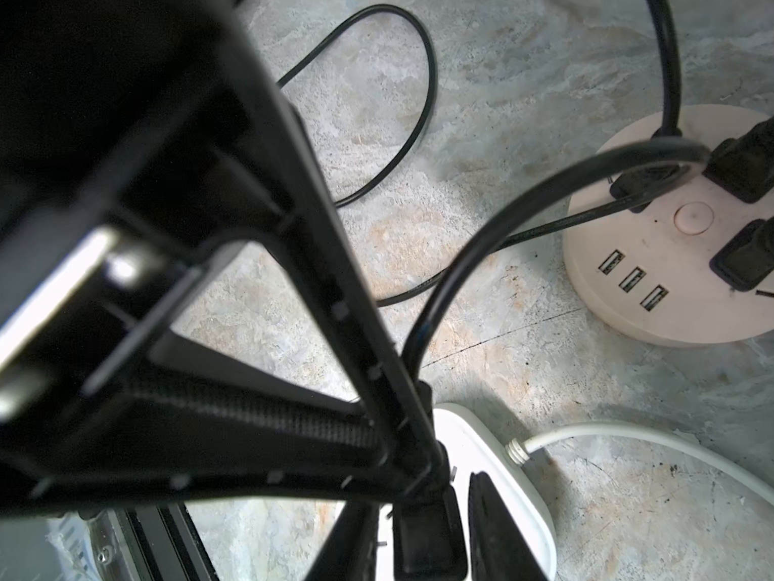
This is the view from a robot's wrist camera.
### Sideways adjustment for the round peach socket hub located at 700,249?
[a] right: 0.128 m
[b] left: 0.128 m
[a] right: 0.128 m

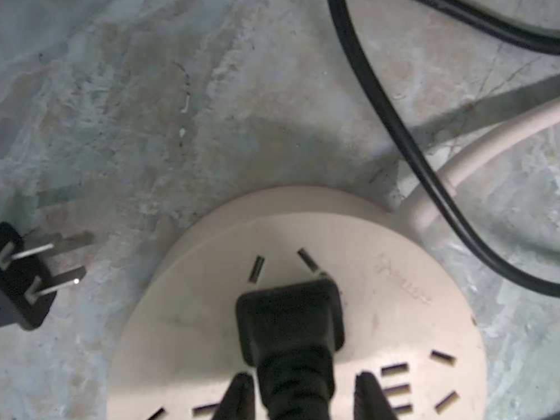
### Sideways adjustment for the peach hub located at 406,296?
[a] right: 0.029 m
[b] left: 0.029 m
[a] right: 0.029 m

